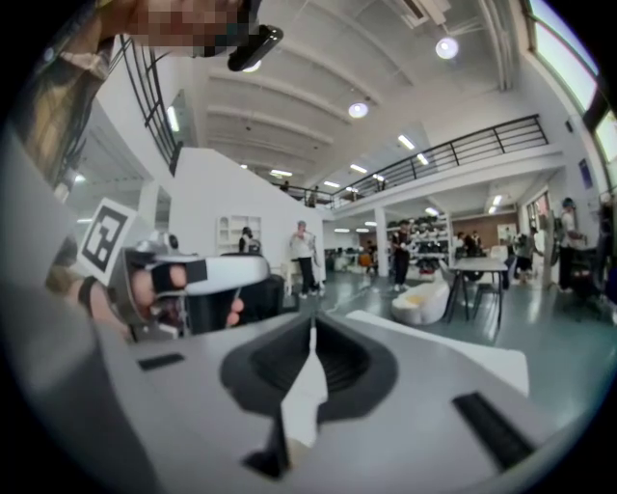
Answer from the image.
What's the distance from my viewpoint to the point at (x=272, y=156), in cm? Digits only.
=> 685.2
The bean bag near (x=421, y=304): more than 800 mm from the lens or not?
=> Yes.
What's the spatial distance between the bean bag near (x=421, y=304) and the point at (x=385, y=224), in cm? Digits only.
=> 339.1
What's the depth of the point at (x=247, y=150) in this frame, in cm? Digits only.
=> 609.5
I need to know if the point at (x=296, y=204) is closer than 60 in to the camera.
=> No.
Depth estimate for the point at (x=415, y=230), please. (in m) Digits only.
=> 3.640
